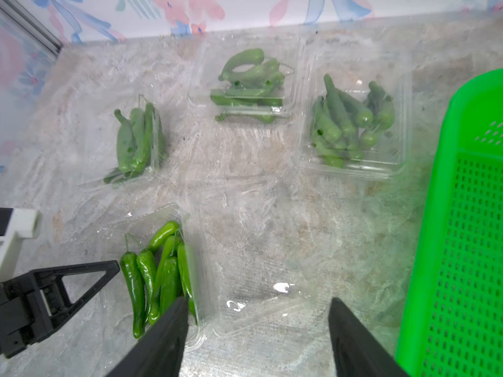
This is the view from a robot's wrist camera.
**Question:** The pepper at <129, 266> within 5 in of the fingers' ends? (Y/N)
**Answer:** N

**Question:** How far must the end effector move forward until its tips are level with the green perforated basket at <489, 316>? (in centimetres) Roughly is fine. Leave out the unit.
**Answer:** 9

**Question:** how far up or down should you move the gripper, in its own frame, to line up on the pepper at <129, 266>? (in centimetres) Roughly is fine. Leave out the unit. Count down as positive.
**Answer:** 13

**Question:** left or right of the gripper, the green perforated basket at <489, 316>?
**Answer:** right

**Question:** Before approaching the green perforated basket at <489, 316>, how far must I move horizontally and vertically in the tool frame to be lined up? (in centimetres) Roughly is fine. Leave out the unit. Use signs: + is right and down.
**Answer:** 24, 13

